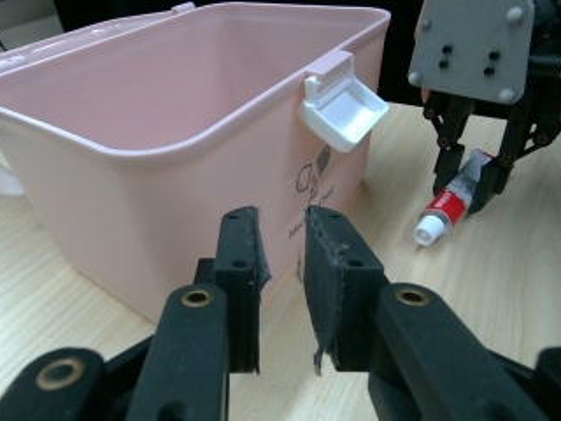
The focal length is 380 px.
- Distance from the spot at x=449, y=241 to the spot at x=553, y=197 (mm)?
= 103
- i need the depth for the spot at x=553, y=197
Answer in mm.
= 306
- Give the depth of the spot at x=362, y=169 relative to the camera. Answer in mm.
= 312
